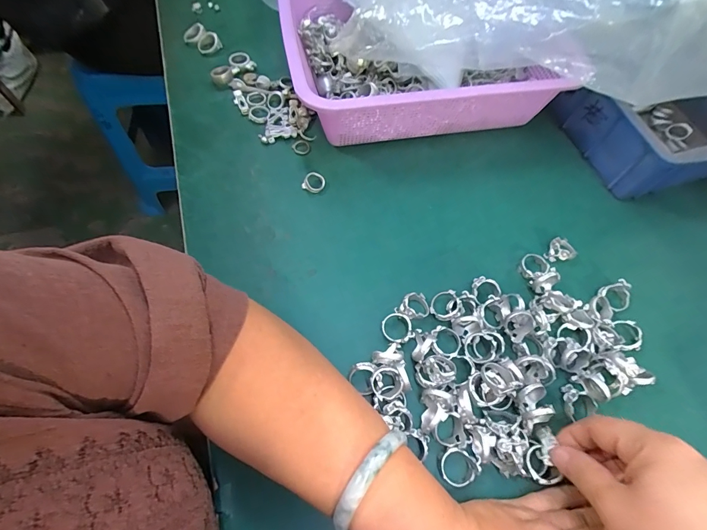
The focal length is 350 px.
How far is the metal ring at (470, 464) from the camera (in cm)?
25.1
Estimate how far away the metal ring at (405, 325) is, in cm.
29.7
